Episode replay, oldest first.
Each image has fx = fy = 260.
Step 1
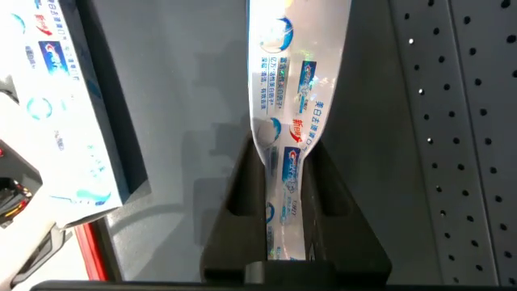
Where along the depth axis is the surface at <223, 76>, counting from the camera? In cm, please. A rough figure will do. approximately 21 centimeters
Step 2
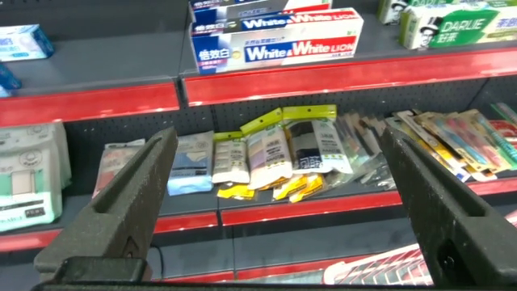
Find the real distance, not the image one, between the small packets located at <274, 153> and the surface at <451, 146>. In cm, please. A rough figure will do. approximately 50 centimeters
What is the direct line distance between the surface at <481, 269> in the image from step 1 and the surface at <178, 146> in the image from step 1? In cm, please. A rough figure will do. approximately 29 centimeters
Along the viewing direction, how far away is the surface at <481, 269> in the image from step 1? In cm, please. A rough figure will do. approximately 24 centimeters
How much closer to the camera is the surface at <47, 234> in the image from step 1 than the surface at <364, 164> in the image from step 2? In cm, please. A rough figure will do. 52 centimeters
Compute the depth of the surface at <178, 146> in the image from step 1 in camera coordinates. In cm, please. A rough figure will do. approximately 19 centimeters
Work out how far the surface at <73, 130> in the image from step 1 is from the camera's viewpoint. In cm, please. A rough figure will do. approximately 14 centimeters
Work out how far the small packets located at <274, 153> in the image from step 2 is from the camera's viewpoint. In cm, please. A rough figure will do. approximately 70 centimeters
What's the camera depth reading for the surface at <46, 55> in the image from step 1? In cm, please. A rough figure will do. approximately 13 centimeters
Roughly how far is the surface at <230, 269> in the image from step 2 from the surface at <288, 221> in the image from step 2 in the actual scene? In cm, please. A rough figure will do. approximately 27 centimeters
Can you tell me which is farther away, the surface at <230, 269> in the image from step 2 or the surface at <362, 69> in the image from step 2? the surface at <230, 269> in the image from step 2
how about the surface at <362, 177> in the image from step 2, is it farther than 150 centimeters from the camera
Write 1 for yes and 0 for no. 0
